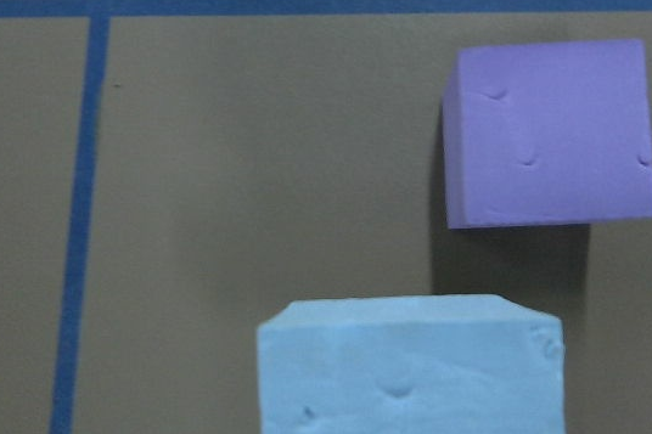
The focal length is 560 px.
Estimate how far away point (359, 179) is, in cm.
24.7
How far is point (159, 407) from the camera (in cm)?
24.2
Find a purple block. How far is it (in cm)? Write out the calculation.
Position in the image: (546, 129)
Edges: (543, 44), (553, 223)
Span in pixels = √((553 − 543)² + (223 − 44)²) = 179 px
Actual span ≈ 6.0 cm
Depth = focal length × actual span / span in pixels = 560 × 6.0 / 179 = 18.8 cm
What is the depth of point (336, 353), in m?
0.137
